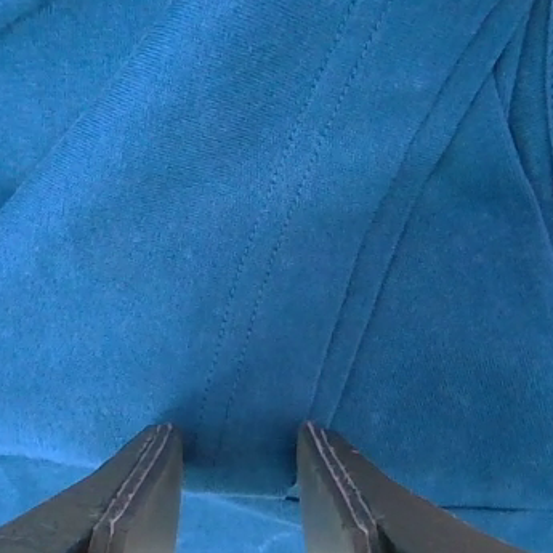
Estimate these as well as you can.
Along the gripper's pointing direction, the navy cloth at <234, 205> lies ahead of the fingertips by 31 millimeters.
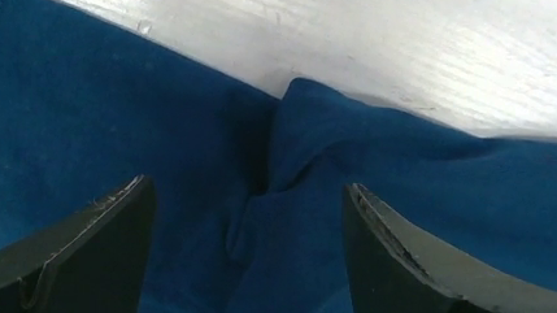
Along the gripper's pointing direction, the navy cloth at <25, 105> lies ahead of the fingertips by 36 millimeters.
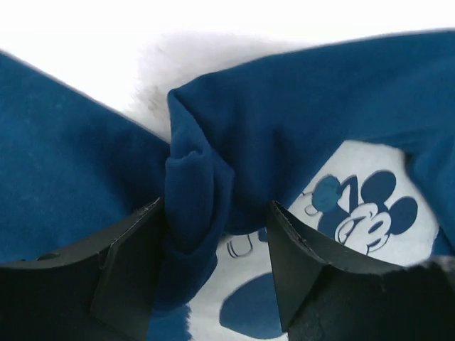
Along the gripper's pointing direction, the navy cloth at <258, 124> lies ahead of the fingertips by 29 millimeters.
